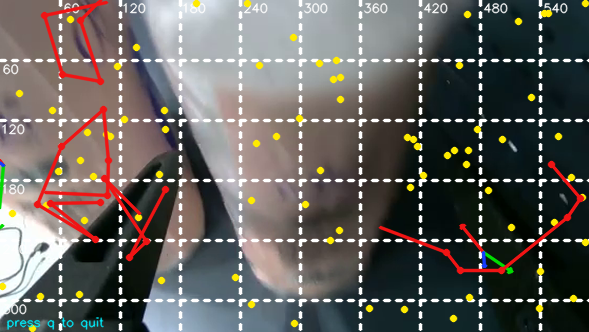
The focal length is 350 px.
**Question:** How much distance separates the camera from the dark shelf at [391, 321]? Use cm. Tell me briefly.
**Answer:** The depth of the dark shelf at [391, 321] is 19.7 centimetres.

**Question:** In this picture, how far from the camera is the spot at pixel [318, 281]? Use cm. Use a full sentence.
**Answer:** The camera depth at the spot at pixel [318, 281] is 18.5 centimetres.

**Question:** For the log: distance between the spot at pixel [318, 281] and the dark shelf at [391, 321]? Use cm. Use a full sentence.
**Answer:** The spot at pixel [318, 281] and the dark shelf at [391, 321] sit about 5.1 centimetres from each other.

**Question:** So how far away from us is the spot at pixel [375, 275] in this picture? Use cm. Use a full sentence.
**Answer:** In camera coordinates, the spot at pixel [375, 275] has a depth of 21.2 centimetres.

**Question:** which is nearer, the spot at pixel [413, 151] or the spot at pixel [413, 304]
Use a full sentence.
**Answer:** Depth-wise, of the spot at pixel [413, 151] and the spot at pixel [413, 304], the nearer is the spot at pixel [413, 304].

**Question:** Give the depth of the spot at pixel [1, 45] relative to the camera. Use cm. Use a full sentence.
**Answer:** The camera is separated from the spot at pixel [1, 45] by 9.9 centimetres.

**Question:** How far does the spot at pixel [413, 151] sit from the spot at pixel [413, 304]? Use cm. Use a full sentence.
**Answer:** The distance of the spot at pixel [413, 304] from the spot at pixel [413, 151] is about 11.1 centimetres.

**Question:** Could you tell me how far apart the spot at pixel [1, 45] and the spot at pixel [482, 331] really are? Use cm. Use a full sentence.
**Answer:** The vector from the spot at pixel [1, 45] to the spot at pixel [482, 331] has a length of 24.7 centimetres.

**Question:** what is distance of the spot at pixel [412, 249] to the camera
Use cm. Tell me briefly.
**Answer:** The depth of the spot at pixel [412, 249] is 22.1 centimetres.

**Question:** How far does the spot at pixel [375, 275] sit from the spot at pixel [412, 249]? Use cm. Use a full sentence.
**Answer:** The direct distance between the spot at pixel [412, 249] and the spot at pixel [375, 275] works out to 3.1 centimetres.

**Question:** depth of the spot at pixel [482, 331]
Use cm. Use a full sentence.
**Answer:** The estimated depth of the spot at pixel [482, 331] from the camera is 19.4 centimetres.

